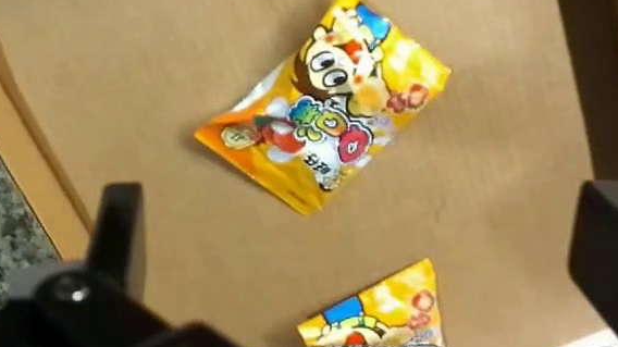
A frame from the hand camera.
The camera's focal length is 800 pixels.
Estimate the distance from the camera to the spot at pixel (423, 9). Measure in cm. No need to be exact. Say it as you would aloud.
forty-two centimetres
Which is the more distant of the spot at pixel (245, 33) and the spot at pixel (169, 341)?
the spot at pixel (245, 33)
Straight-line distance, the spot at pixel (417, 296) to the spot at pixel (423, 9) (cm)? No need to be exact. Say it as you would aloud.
eighteen centimetres
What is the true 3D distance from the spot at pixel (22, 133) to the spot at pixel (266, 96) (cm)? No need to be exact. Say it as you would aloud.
thirteen centimetres
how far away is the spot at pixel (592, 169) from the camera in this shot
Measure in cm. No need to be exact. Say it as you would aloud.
fifty centimetres
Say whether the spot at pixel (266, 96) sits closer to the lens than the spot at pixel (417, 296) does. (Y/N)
Y
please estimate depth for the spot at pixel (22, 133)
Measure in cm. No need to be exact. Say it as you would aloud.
thirty-nine centimetres
